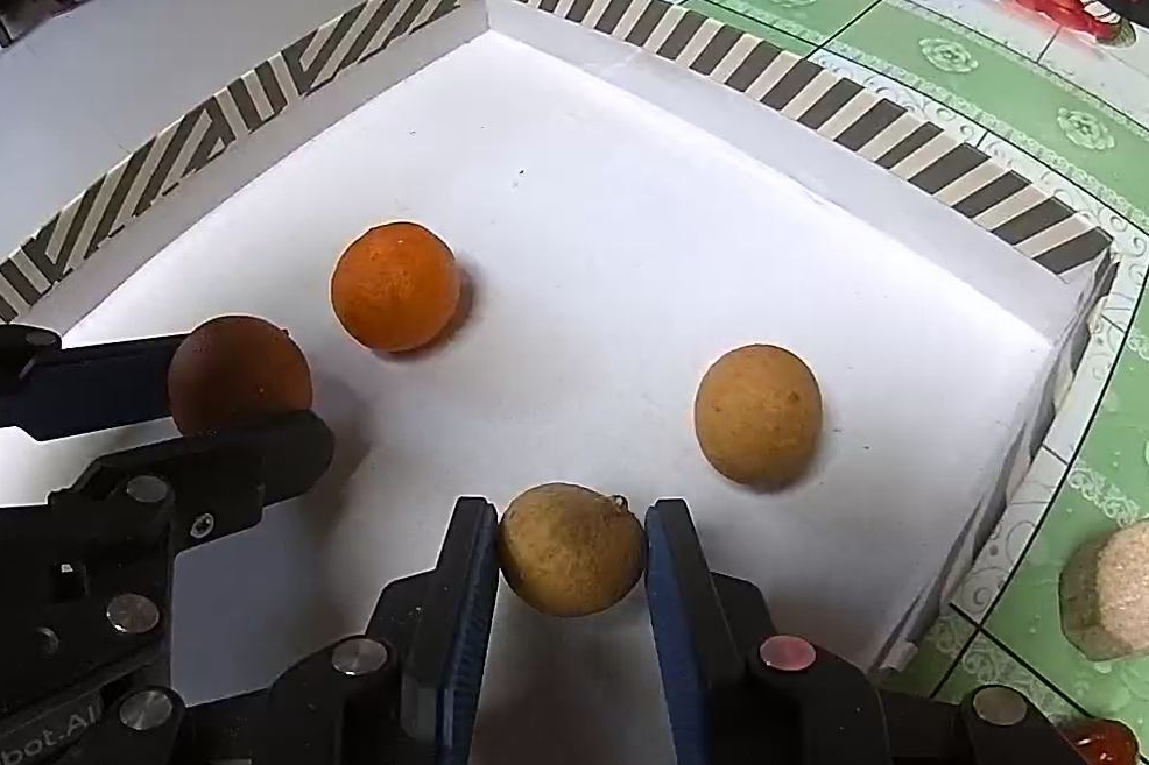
The small tan round fruit at 569,540 has a depth from the camera of 112 millimeters.
The bright orange at 394,277 has a width of 30 millimeters.
The small brown fruit at 232,372 lies at roughly 139 millimeters from the camera.
